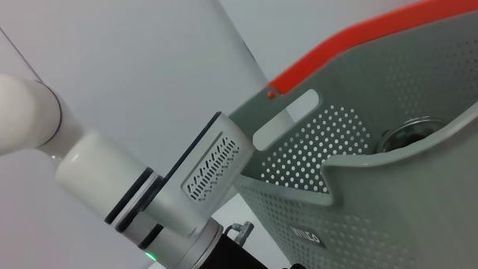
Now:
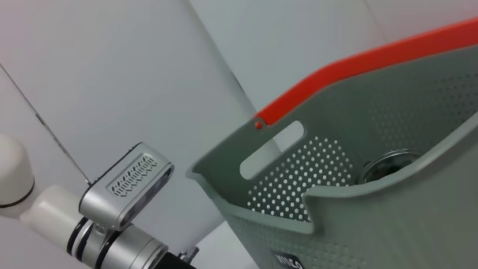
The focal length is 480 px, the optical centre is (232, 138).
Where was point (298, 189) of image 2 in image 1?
[313, 159]
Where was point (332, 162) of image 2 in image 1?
[348, 132]
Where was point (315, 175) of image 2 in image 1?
[330, 145]
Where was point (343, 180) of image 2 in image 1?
[359, 150]
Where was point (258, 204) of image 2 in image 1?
[272, 176]
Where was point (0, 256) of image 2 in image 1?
[14, 232]
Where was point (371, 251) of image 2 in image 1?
[393, 223]
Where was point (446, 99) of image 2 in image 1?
[470, 63]
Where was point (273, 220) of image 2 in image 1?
[290, 192]
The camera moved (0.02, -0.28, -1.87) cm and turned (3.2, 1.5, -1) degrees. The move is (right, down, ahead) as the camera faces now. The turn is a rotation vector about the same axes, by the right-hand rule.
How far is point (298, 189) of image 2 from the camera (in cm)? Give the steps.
Same point in image 1: (313, 159)
Lens distortion: small
Corrected for the turn = (313, 159) rotated by (-3.2, -1.5, 1) degrees = (300, 187)
Parallax in x = 300 - 298 = 2 px, too small to triangulate
Depth: about 63.1 cm
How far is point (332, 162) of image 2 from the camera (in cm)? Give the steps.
Same point in image 1: (348, 132)
Lens distortion: small
Corrected for the turn = (348, 132) rotated by (-3.2, -1.5, 1) degrees = (335, 161)
Parallax in x = 335 - 332 = 3 px, too small to triangulate
Depth: about 64.8 cm
